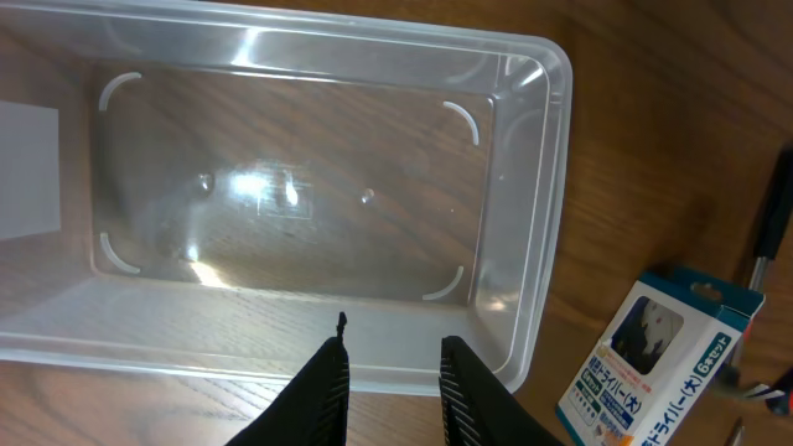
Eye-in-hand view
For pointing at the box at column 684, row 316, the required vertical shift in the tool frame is down.
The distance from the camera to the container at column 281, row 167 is 29.3 cm.
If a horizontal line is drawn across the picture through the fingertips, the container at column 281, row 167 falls above it.
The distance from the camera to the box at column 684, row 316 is 24.9 cm.
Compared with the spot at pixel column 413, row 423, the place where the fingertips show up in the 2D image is higher.
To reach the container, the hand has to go left.
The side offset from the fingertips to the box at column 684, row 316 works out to 18.1 cm to the right.
